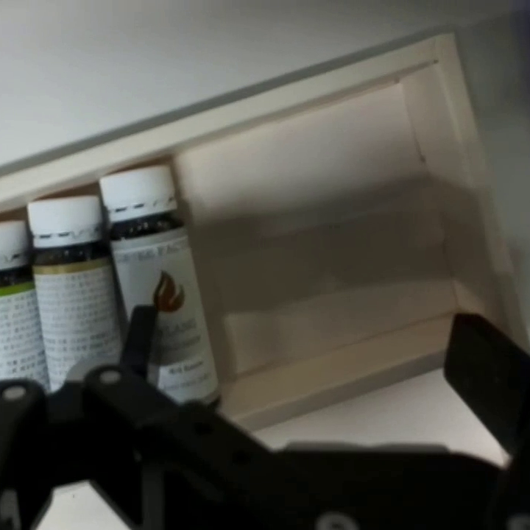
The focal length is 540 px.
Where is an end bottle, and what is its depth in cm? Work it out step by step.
Location: (165, 272)
Opposite edges: (121, 296), (197, 280)
Size in the image = √((197 − 121)² + (296 − 280)²) = 78 px
Physical size ≈ 2.4 cm
Depth = focal length × physical size / size in the image = 540 × 2.4 / 78 = 16.6 cm
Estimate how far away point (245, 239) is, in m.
0.183
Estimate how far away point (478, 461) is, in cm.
9.4
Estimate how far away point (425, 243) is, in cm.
18.4
